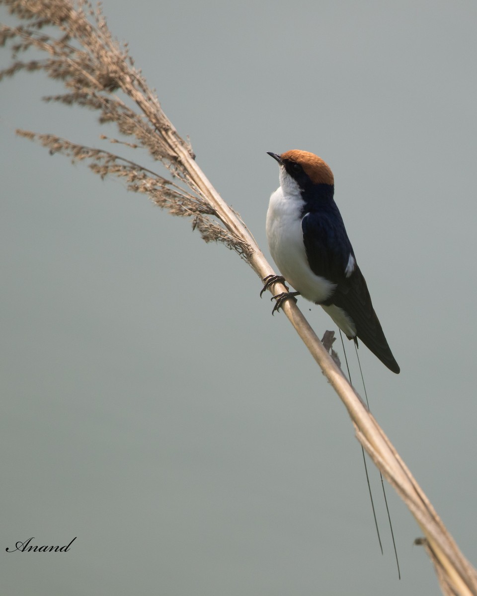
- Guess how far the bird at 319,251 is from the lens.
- 45.2 cm
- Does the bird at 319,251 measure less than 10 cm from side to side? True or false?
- true
